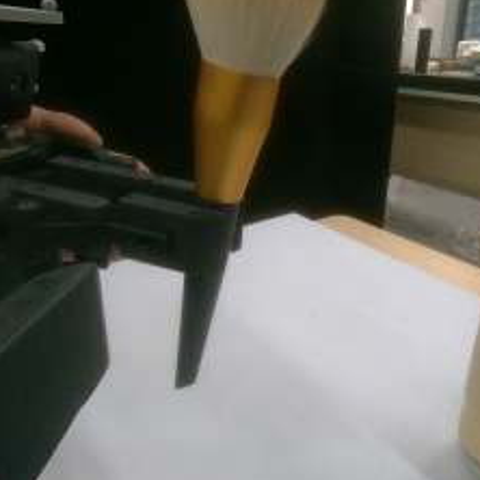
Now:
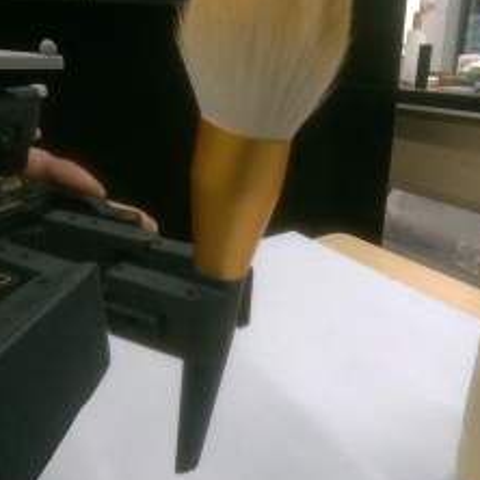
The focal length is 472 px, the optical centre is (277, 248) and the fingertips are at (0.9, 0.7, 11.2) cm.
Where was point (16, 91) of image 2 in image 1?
[19, 44]
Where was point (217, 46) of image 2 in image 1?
out of view
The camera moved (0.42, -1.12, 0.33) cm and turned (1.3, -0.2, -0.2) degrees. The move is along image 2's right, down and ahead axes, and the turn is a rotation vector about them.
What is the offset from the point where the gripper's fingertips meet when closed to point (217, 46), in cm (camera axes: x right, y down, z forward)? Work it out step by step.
In image 1: out of view, so can't triangulate
Depth by eye ≈ 11.0 cm
Right of the camera = (x - centre x) × depth / focal length = (217 - 277) × 11.0 / 472 = -1.4 cm
Down from the camera = (y - centre y) × depth / focal length = (46 - 248) × 11.0 / 472 = -4.7 cm
From the fingertips = (right, down, depth) - fingertips = (-1.4, -4.7, 11.0) - (0.9, 0.7, 11.2) = (-2.3, -5.4, -0.2) cm
Between the fingers? no
